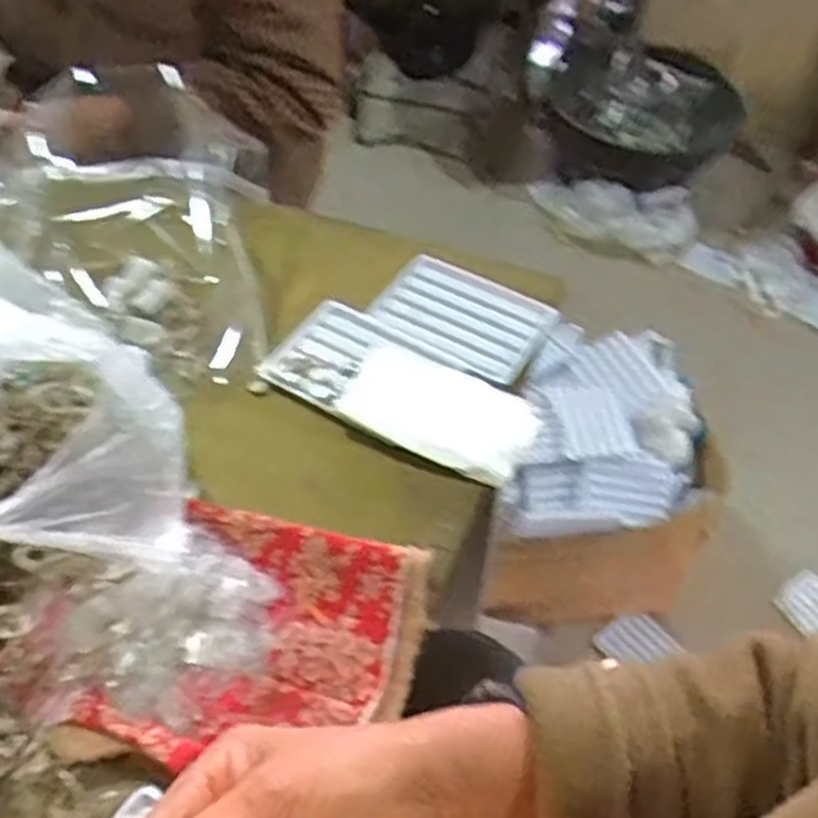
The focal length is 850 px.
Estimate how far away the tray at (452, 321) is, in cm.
68.4
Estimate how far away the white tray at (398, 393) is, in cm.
62.8
